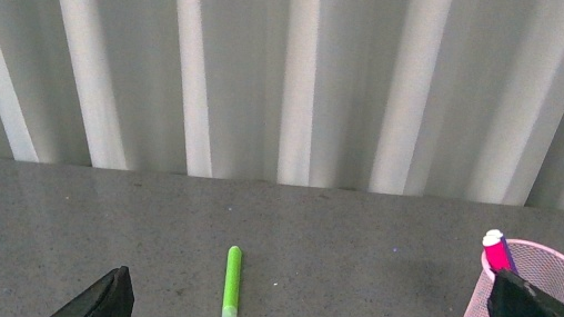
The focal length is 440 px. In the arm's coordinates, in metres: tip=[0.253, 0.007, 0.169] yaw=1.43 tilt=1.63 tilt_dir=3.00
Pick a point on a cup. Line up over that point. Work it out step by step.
Cup: pixel (550, 280)
Spot straight below the gripper: below the image
Offset right in the image ≈ 0.264 m
Offset up in the image ≈ 0.251 m
Image right, in the arm's axes = (cos(yaw), sin(yaw)) = (cos(1.43), sin(1.43)) = (0.140, 0.990)
Image up, in the arm's axes = (-sin(yaw), cos(yaw)) = (-0.990, 0.140)
Move = offset right × image right + offset up × image up = 0.264 × (0.140, 0.990) + 0.251 × (-0.990, 0.140) = (-0.212, 0.297) m
New position = tip + move = (0.253, 0.007) + (-0.212, 0.297) = (0.041, 0.304) m
Length of the move = √((-0.212)² + 0.297²) = 0.365 m
Lined up before the move (within 0.02 m)? 0.365 ≥ 0.02, so no
